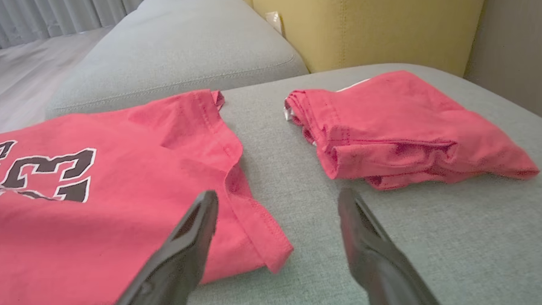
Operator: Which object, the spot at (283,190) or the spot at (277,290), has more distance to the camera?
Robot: The spot at (283,190)
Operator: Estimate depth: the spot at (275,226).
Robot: 171 millimetres
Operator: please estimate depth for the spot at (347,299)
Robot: 158 millimetres
